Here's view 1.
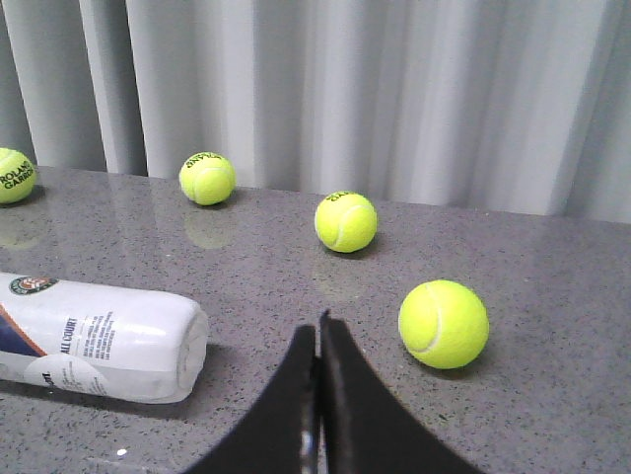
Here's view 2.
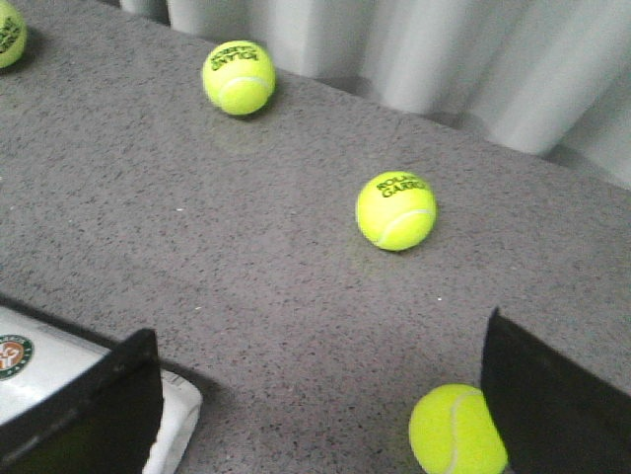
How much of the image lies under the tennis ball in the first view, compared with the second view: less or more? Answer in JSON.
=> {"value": "less"}
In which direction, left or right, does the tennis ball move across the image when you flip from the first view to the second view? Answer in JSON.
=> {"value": "left"}
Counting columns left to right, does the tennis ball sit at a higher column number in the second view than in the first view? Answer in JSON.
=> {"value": "no"}
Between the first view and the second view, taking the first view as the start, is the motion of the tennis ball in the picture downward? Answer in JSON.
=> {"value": "no"}
